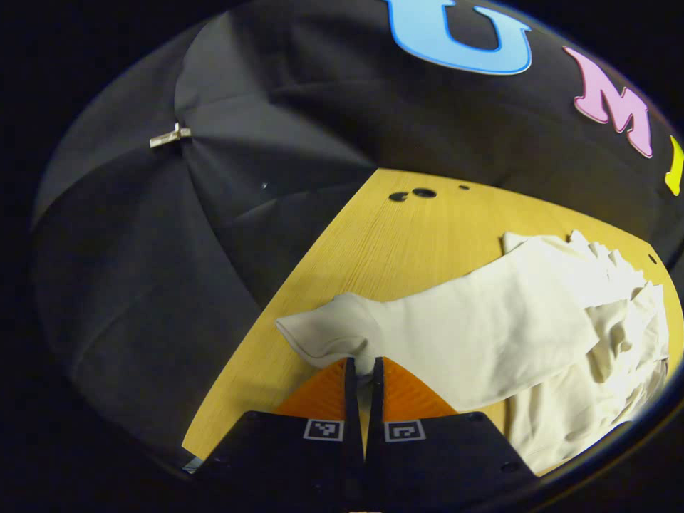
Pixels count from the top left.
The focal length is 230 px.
What's the depth to pixel (390, 179)?
a: 69.9 inches
b: 37.3 inches
c: 19.9 inches
d: 131.0 inches
Answer:
c
farther from camera: pixel (262, 289) or pixel (480, 256)?
a: pixel (480, 256)
b: pixel (262, 289)
Answer:
b
From the camera, how far is pixel (343, 282)?
a: 3.1 inches
b: 1.7 inches
c: 10.3 inches
d: 5.7 inches
Answer:
c
Guess how far pixel (320, 262) is from the lens.
a: 11.5 inches
b: 5.7 inches
c: 23.5 inches
d: 2.8 inches
Answer:
a
Need depth of pixel (343, 236) from the camera.
a: 7.0 inches
b: 2.0 inches
c: 13.2 inches
d: 3.7 inches
Answer:
c
